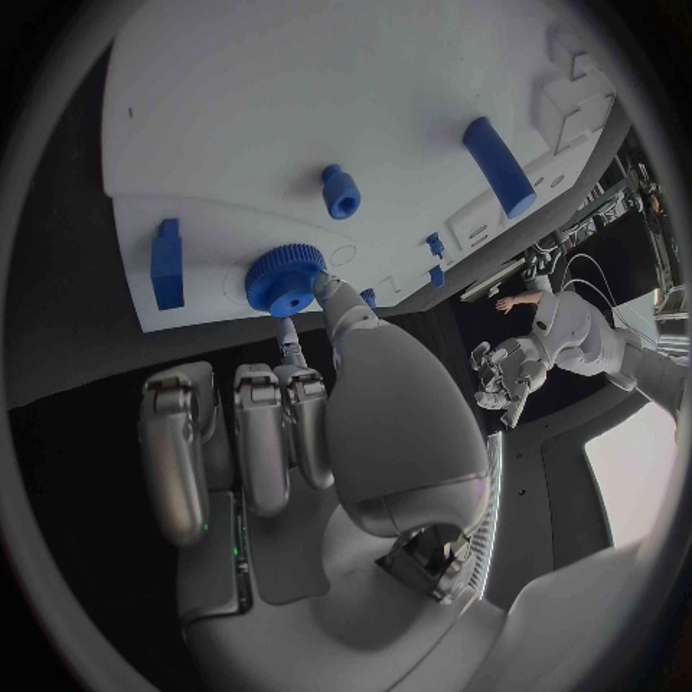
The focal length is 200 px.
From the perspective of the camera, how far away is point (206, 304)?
11.9 centimetres

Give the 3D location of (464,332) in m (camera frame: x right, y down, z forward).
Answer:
(1.704, -0.159, 2.335)

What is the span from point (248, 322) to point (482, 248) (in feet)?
1.276

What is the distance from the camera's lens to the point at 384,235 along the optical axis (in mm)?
138

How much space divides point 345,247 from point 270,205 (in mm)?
78

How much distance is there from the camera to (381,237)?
0.139 meters

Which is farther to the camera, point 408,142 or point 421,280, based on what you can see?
point 421,280

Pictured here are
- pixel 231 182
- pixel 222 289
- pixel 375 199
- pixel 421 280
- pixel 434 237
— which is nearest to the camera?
pixel 231 182

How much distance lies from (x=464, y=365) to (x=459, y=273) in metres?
2.434

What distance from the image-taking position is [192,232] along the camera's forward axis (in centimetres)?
6.6

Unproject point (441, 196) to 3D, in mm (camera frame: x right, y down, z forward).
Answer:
(76, -90, 117)

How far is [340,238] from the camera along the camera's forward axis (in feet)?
0.406

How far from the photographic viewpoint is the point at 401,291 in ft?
1.044

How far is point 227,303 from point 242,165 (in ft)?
0.340

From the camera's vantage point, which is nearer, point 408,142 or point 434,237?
point 408,142

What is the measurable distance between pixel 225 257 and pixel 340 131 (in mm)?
78

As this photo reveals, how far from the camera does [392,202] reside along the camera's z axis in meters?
0.101

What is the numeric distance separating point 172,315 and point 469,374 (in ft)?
9.747

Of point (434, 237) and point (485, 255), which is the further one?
point (485, 255)

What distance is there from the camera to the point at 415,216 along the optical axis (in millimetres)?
128

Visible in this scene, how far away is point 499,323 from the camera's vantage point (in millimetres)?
2063

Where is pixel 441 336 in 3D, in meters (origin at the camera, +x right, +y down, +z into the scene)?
(1.043, -0.083, 1.839)

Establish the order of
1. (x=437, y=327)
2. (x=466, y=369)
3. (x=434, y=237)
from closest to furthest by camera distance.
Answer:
(x=434, y=237) < (x=437, y=327) < (x=466, y=369)
